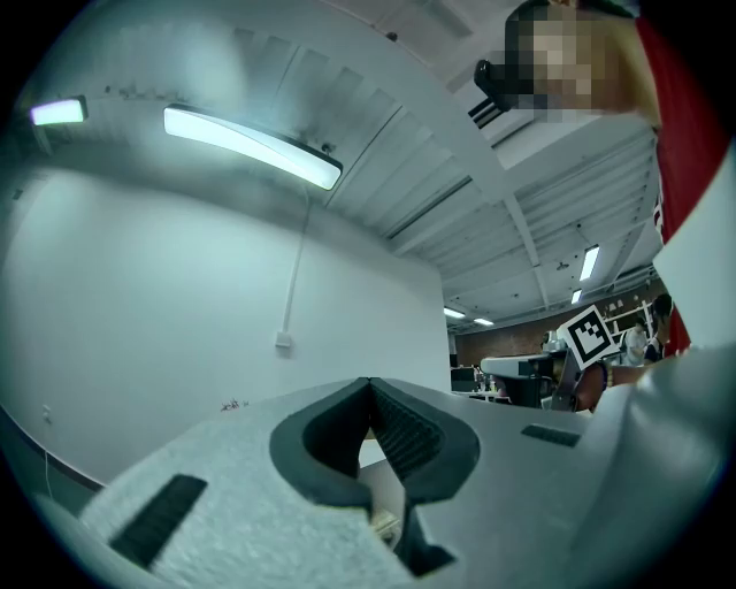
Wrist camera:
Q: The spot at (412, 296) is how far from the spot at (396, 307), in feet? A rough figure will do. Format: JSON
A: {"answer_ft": 1}
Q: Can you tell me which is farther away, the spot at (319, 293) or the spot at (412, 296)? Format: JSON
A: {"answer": "spot at (412, 296)"}
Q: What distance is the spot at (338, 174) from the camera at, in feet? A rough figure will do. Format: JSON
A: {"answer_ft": 3}
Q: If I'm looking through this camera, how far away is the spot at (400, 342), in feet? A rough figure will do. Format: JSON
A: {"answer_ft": 5}
